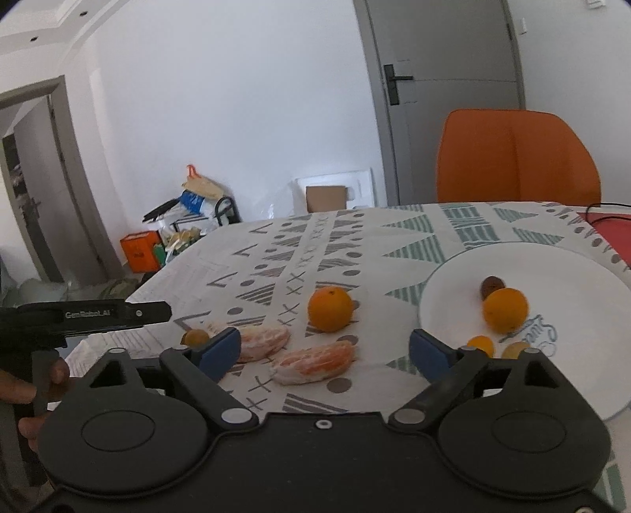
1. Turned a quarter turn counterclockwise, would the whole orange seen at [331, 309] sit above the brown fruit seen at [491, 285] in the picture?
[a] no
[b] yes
a
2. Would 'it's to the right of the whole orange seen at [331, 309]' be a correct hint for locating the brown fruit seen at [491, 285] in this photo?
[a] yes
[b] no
a
